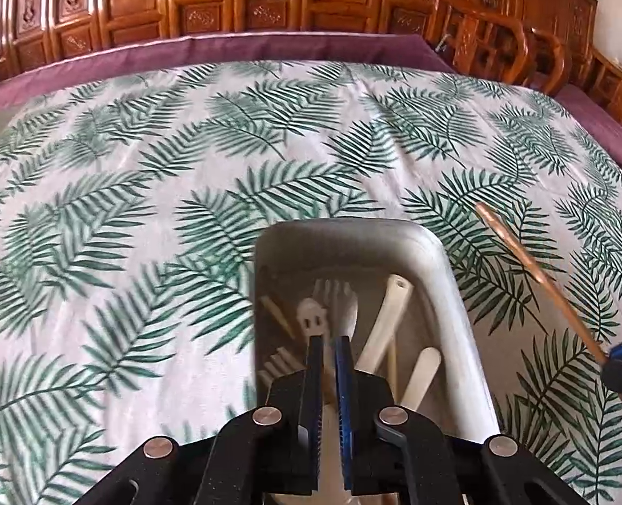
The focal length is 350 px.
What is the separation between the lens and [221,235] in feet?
0.927

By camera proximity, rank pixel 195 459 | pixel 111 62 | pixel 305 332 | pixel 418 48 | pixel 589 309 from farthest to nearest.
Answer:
1. pixel 418 48
2. pixel 111 62
3. pixel 589 309
4. pixel 305 332
5. pixel 195 459

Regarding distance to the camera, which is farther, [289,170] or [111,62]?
[111,62]

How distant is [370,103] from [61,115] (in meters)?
0.469

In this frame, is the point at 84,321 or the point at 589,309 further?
the point at 589,309

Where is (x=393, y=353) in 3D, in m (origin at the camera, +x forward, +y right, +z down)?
(0.219, 0.054, 0.067)

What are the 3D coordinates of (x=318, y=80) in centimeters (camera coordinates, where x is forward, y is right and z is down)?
(48.1, 0.9, -25.6)

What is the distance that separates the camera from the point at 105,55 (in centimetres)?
85.7

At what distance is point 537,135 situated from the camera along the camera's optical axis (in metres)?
0.462

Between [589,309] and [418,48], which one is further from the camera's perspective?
[418,48]

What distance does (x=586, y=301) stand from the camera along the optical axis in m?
0.263

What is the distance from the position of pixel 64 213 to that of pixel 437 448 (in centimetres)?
36.3

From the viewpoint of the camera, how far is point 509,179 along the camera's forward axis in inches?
14.42

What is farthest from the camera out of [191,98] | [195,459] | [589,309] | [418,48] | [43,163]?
[418,48]

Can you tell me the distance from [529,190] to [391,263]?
244 mm

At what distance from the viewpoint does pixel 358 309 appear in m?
0.239

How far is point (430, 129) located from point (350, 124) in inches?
4.23

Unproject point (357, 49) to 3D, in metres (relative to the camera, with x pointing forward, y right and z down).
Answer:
(0.887, 0.128, -0.584)

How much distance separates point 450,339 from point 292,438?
0.153 m

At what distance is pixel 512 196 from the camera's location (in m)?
0.348

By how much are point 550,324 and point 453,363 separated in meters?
0.130

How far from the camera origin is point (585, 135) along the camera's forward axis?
1.679ft

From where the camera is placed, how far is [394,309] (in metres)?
0.225
